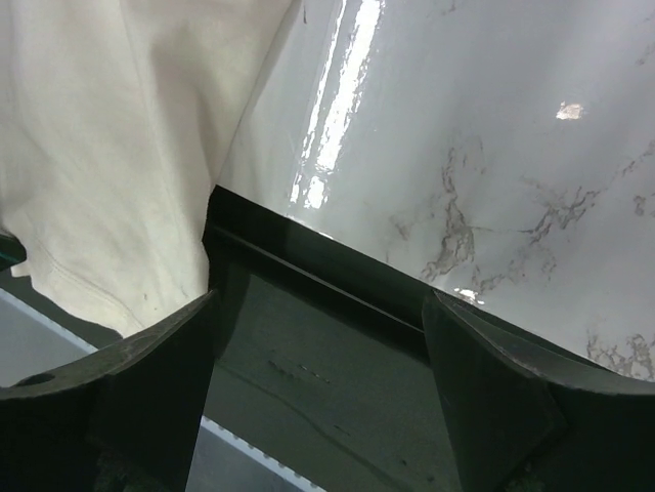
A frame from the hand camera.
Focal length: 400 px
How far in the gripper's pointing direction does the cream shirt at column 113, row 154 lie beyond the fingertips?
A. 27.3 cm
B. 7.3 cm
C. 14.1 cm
B
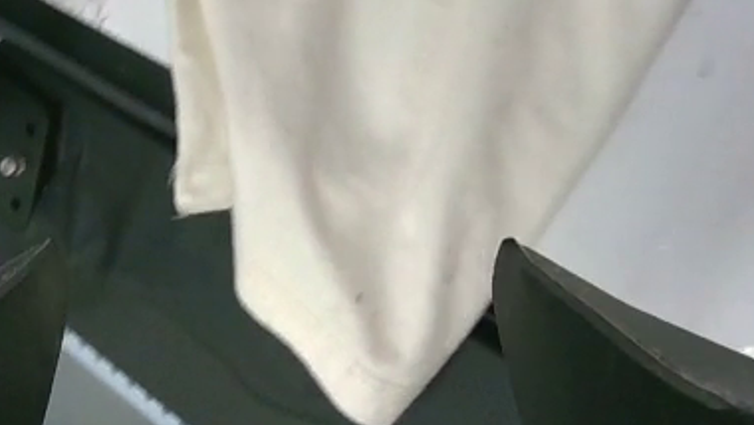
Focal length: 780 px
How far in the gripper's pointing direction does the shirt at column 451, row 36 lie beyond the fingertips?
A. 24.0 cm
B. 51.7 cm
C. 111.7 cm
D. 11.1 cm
D
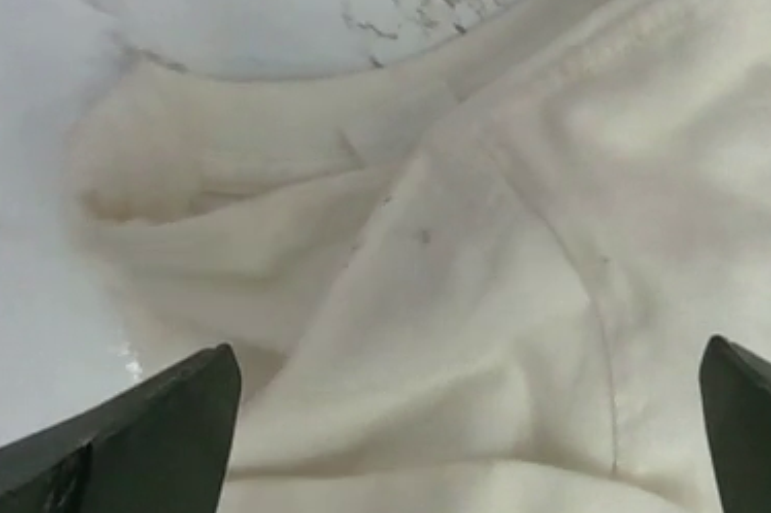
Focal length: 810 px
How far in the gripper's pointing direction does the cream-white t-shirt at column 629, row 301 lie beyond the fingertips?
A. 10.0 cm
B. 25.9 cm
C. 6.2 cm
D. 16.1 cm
C
